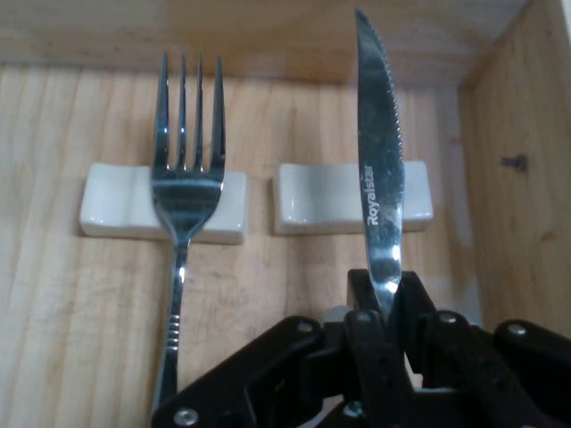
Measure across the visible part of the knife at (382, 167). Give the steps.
Physical span ≈ 1.5 cm
Edges: (358, 168), (403, 167)
Span in pixels = √((403 - 358)² + (168 - 167)²) = 45 px
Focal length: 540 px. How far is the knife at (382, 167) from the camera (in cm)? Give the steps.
Depth = focal length · physical span / span in pixels = 540 · 1.5 / 45 = 18.0 cm
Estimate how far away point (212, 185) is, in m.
0.235
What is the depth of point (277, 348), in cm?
12.8
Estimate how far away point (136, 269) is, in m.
0.246
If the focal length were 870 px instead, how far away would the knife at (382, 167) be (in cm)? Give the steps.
Depth = focal length · physical span / span in pixels = 870 · 1.5 / 45 = 29.0 cm
